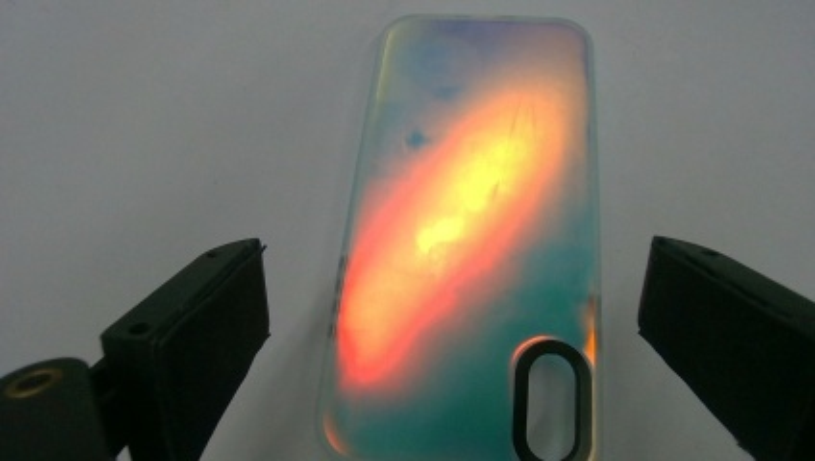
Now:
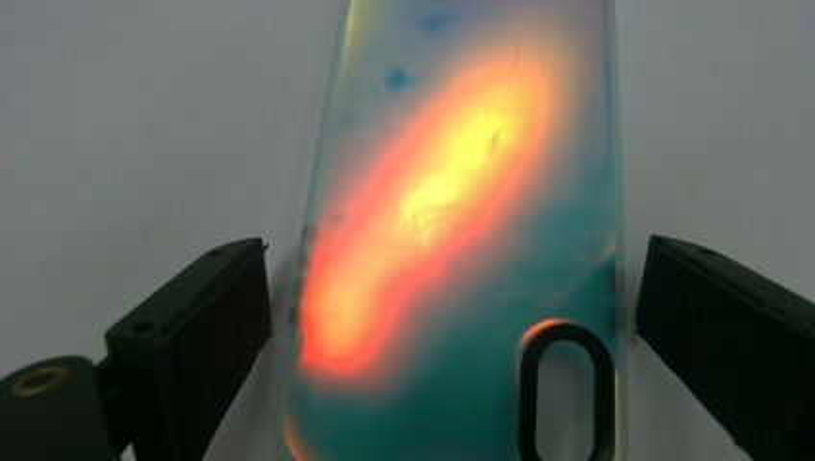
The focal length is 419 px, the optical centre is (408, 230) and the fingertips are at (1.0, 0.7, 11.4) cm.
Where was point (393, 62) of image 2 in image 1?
[413, 126]
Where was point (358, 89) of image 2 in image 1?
[385, 147]
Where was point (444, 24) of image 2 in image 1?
[456, 94]
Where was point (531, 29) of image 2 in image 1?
[526, 100]
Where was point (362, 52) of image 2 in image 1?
[388, 117]
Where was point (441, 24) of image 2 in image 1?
[452, 94]
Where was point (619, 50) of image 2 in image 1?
[599, 117]
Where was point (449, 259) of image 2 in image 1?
[458, 286]
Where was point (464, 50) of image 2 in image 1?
[470, 117]
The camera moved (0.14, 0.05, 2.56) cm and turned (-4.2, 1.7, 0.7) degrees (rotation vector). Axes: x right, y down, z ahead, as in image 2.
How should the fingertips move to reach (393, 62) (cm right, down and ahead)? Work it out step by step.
Match in image 1: (413, 126)
Lens distortion: small
Corrected for the turn = (413, 126) rotated by (4.2, -1.7, -0.7) degrees = (399, 93)
Disparity in y = 93 - 62 = 31 px
Pixels from centre = 93 - 230 = -137 px
Depth = (focal length * move down - pixels from centre * move ahead) / disparity = (419 * 0.05 - (-137) * 2.56) / 31 = (20.95 - (-350.72)) / 31 = 371.67 / 31 = 12.0 cm
Right of the camera = (x - centre x) * depth / focal length = (393 - 408) * 12.0 / 419 = -0.4 cm
Down from the camera = (y - centre y) * depth / focal length = (62 - 230) * 12.0 / 419 = -4.8 cm
Offset = (right, down, depth) - fingertips = (-0.4, -4.8, 12.0) - (1.0, 0.7, 11.4) = (-1.4, -5.5, 0.6) cm
Between the fingers? no
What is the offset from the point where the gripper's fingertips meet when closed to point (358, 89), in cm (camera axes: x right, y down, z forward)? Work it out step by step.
Match in image 1: (385, 147)
Lens distortion: small
Corrected for the turn = (385, 147) rotated by (4.2, -1.7, -0.7) degrees = (371, 115)
Disparity in y = 115 - 89 = 26 px
Pixels from centre = 115 - 230 = -115 px
Depth = (focal length * move down - pixels from centre * move ahead) / disparity = (419 * 0.05 - (-115) * 2.56) / 26 = (20.95 - (-294.4)) / 26 = 315.35 / 26 = 12.1 cm
Right of the camera = (x - centre x) * depth / focal length = (358 - 408) * 12.1 / 419 = -1.4 cm
Down from the camera = (y - centre y) * depth / focal length = (89 - 230) * 12.1 / 419 = -4.1 cm
Offset = (right, down, depth) - fingertips = (-1.4, -4.1, 12.1) - (1.0, 0.7, 11.4) = (-2.4, -4.8, 0.7) cm
Between the fingers? no
